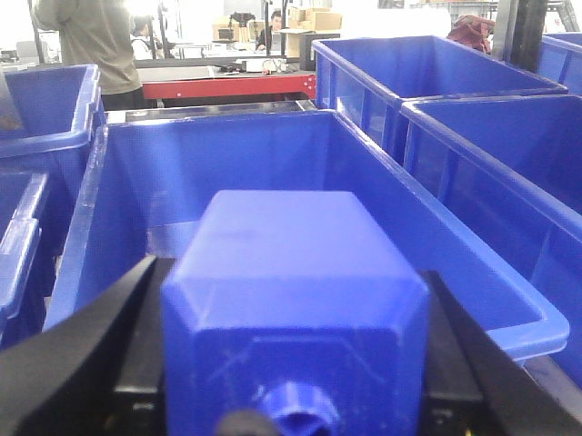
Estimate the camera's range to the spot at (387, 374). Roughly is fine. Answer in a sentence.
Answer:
It's 0.07 m away.
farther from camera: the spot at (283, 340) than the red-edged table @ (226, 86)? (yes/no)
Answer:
no
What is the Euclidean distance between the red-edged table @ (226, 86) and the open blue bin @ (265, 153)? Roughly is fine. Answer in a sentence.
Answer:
They're about 0.96 m apart.
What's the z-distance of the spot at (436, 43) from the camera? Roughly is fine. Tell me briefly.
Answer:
Roughly 1.18 m.
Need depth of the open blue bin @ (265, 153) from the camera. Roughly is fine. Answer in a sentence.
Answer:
I'd say 0.69 m.
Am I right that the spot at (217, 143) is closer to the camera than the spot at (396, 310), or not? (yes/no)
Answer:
no
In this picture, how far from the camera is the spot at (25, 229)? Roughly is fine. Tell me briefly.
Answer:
About 0.41 m.
